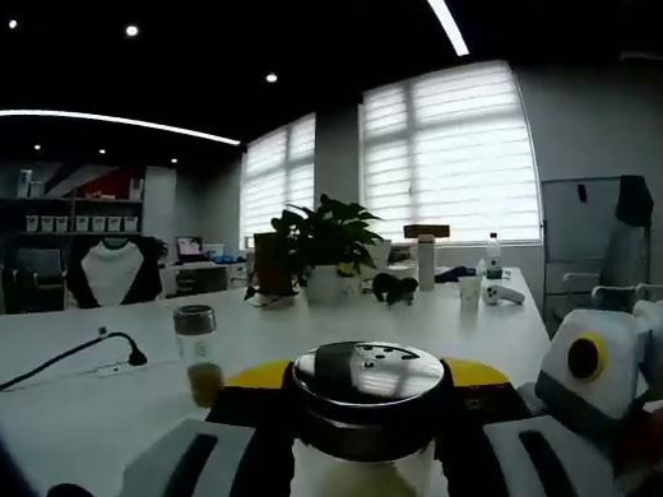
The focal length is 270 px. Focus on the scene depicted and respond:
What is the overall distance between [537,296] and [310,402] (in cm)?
225.3

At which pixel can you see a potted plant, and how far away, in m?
(325, 245), 0.891 m

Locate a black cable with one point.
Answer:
(138, 357)

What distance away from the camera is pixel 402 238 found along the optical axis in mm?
2461

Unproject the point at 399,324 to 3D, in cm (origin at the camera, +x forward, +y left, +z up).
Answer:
(60.2, -15.8, -18.0)

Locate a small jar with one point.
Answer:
(195, 356)

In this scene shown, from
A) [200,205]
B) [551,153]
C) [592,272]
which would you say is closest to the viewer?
[592,272]

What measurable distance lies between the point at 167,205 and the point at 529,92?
557.7 centimetres

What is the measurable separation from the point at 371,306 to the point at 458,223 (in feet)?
5.494

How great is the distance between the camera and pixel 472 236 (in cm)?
204.2

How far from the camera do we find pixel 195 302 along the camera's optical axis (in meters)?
0.897

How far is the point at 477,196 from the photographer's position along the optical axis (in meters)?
1.989

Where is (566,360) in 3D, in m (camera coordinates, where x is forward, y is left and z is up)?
(0.093, -0.124, -0.063)

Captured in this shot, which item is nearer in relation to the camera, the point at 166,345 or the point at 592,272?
the point at 166,345

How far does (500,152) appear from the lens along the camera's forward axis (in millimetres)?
1824

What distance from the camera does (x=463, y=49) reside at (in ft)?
5.109

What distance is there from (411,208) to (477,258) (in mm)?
770

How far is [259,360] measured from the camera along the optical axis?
43.2 centimetres

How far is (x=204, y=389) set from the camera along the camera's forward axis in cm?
27.0

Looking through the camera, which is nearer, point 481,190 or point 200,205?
point 481,190
